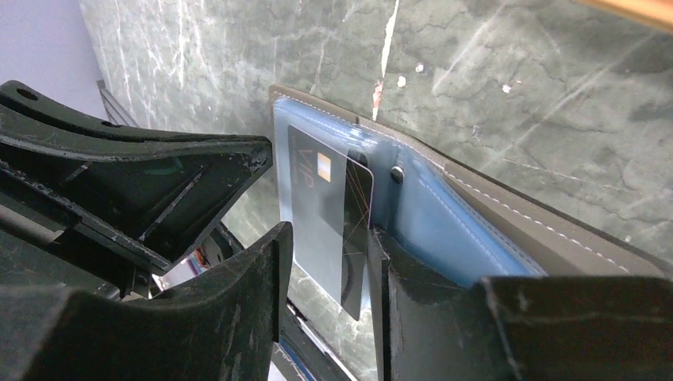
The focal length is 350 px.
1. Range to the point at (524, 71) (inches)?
3.5 in
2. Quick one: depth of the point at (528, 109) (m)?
0.092 m
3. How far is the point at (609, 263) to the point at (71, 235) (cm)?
20.0 cm
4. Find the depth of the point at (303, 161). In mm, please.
161 mm
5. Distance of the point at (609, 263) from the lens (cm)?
8.8 cm
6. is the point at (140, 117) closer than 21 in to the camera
yes
